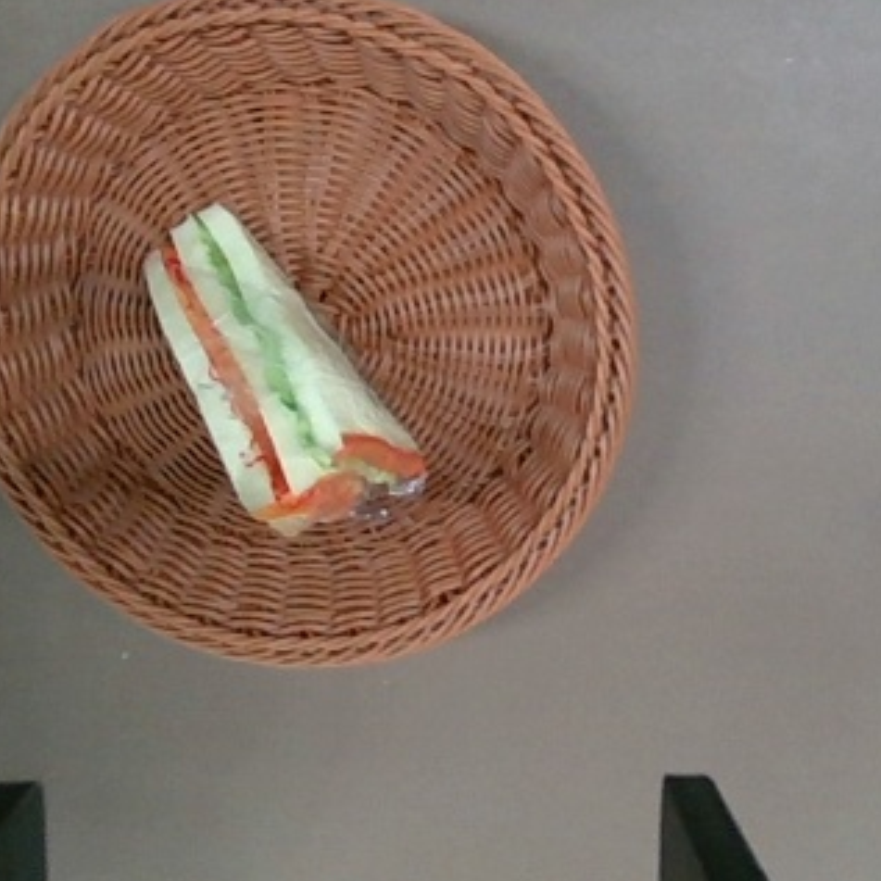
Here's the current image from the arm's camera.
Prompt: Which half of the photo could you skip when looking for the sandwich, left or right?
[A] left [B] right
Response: B

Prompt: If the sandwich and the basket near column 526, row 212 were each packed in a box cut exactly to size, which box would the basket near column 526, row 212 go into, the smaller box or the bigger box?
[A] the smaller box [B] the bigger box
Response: B

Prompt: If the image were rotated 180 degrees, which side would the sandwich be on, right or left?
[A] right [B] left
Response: A

